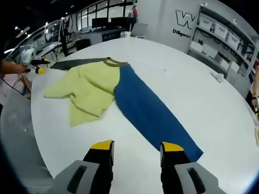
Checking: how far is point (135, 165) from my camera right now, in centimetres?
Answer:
Somewhere near 15.2 centimetres.
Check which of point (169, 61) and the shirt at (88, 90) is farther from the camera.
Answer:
Point (169, 61).
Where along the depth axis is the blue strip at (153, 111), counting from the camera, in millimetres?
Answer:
The depth is 244 millimetres.
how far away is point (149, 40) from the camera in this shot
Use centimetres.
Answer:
Around 211.2 centimetres.
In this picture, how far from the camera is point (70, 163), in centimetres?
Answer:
The depth is 13.6 centimetres.
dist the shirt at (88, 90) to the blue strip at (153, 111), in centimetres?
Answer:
About 22.5 centimetres.
